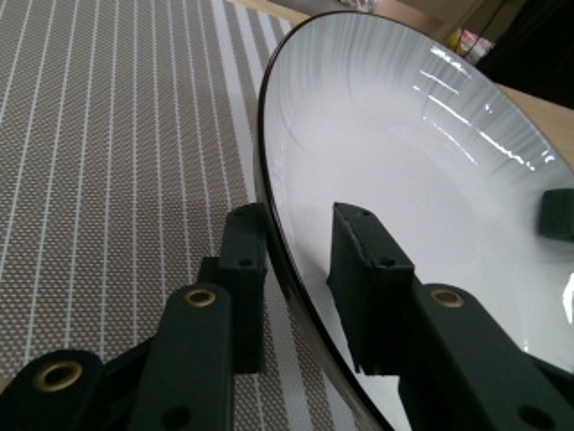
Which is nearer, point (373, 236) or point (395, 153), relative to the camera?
point (373, 236)

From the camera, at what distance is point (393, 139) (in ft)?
0.605

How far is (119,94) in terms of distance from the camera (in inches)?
8.78

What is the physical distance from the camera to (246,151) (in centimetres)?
24.7

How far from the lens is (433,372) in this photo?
0.062 meters

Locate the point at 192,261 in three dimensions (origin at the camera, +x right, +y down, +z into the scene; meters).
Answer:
(-0.046, 0.022, 0.188)

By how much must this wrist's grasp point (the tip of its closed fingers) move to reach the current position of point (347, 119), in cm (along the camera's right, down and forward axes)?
(2.3, -5.0, 5.8)

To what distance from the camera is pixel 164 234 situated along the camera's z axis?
188mm

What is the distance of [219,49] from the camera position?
0.964 feet

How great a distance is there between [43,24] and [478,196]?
263mm

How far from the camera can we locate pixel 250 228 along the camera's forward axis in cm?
8.9

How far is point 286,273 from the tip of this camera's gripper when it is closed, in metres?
0.029

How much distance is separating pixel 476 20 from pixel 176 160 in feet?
6.425

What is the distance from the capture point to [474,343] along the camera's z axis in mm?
59

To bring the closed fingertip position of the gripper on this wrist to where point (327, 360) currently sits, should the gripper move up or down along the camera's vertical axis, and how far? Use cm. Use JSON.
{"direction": "down", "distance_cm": 2.2}

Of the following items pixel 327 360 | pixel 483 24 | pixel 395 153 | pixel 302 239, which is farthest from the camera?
pixel 483 24

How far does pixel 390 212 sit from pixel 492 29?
77.16 inches

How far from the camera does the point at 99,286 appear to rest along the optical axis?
0.161m

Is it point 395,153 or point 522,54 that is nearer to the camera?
point 395,153

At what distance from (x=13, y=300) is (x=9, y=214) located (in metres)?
0.039

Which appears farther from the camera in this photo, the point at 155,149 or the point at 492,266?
the point at 155,149

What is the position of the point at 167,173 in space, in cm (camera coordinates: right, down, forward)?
(-6.5, -2.3, 20.9)

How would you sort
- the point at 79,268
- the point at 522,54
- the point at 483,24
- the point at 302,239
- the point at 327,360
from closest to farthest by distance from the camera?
1. the point at 327,360
2. the point at 302,239
3. the point at 79,268
4. the point at 522,54
5. the point at 483,24

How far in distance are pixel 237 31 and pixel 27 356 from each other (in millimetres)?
279

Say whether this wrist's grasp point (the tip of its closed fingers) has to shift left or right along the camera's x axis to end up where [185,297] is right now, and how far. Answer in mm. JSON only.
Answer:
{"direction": "left", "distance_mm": 21}

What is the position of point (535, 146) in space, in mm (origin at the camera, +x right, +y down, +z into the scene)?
(121, -34, 196)
